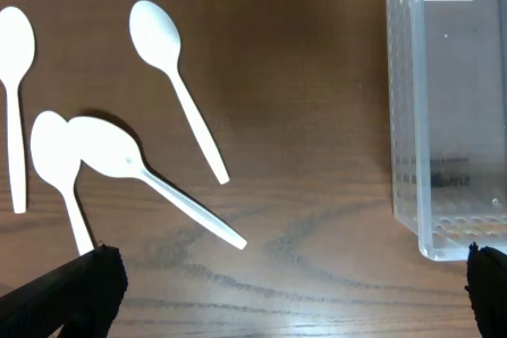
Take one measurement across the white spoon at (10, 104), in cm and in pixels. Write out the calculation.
Actual span ≈ 14.8 cm
Edge pixels: (10, 7), (10, 187)
Span in pixels = 187 - 7 = 180 px
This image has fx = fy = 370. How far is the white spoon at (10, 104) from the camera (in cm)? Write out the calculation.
Depth = focal length × actual span / span in pixels = 370 × 14.8 / 180 = 30.4 cm
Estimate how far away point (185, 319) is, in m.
0.30
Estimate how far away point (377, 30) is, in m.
0.32
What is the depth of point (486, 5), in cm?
32.5
